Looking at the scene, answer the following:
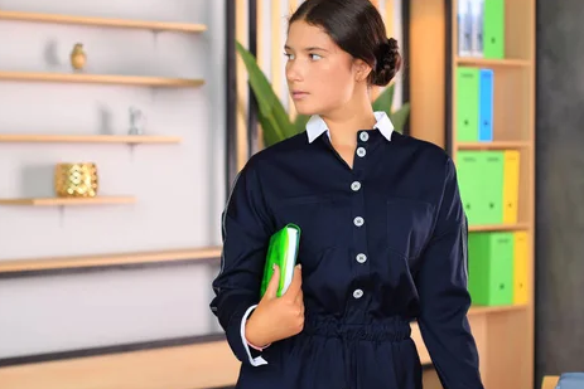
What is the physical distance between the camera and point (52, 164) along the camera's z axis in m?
3.85

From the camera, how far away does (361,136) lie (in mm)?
1664

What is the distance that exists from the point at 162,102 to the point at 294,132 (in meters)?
0.52

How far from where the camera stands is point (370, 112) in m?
1.70

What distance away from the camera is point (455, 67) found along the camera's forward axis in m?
4.42

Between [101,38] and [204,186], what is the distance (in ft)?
2.33

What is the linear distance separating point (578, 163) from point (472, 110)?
1.64 feet

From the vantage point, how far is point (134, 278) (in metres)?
4.08

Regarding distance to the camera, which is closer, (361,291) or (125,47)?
(361,291)

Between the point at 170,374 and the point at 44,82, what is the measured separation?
114cm

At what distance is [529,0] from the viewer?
461 centimetres

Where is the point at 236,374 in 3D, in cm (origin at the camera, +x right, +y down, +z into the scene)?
(-21, 67, 398)

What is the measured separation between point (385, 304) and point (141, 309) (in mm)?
2594

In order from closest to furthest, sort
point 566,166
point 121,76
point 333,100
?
point 333,100 → point 121,76 → point 566,166

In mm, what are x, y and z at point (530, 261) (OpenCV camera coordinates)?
(1024, 287, 4643)

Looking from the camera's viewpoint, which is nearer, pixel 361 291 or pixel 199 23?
pixel 361 291

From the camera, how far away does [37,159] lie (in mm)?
3814

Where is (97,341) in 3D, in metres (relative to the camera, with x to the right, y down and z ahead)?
(-0.72, 0.55, 3.99)

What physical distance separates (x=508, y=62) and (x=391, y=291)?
3.10 metres

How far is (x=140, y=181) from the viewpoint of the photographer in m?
4.07

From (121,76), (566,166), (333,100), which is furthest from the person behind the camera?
(566,166)

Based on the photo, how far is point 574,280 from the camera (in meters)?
4.55

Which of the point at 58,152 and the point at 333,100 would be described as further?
the point at 58,152
